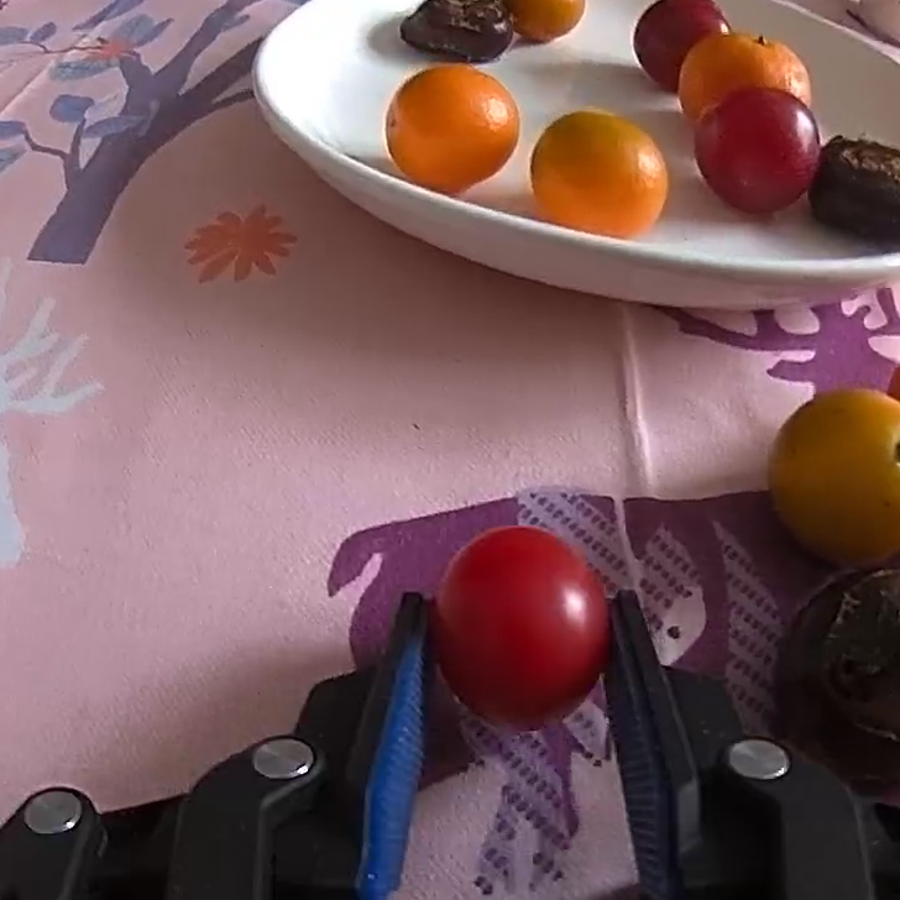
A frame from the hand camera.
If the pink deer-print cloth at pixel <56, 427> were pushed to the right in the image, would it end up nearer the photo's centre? yes
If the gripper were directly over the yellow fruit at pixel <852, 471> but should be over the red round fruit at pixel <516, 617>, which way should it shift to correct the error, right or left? left
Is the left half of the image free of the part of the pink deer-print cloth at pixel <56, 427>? no
